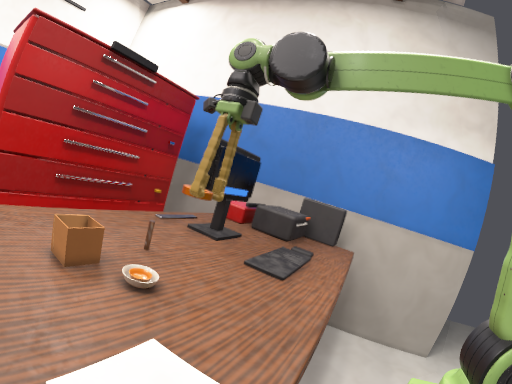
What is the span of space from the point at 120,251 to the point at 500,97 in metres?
1.21

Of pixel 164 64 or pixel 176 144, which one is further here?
pixel 164 64

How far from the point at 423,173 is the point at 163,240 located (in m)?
2.62

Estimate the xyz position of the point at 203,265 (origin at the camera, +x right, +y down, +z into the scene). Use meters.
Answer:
(-0.225, 0.316, 1.100)

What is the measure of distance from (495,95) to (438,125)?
2805mm

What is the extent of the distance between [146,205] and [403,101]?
3245 millimetres

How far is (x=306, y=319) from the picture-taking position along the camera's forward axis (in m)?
0.86

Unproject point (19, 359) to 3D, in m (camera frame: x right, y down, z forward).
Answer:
(-0.423, 0.299, 0.272)

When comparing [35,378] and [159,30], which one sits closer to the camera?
[35,378]

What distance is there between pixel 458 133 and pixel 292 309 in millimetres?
2847

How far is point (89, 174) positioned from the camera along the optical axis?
2.13 m

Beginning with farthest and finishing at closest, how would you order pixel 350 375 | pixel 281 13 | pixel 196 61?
pixel 196 61, pixel 281 13, pixel 350 375

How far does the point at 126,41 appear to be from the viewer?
4.73 meters

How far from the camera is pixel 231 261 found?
4.154ft

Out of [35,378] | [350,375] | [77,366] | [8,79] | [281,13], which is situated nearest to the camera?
[35,378]

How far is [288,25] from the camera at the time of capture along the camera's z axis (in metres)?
3.35

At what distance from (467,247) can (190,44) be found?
5.05 metres

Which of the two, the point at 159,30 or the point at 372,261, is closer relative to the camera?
the point at 372,261

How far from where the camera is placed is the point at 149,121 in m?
2.62

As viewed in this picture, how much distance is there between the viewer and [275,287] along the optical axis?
1091mm

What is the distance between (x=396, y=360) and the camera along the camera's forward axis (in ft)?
7.11

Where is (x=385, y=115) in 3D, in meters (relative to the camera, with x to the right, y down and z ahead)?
(1.504, -0.888, 2.760)

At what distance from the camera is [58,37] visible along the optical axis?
4.655 feet
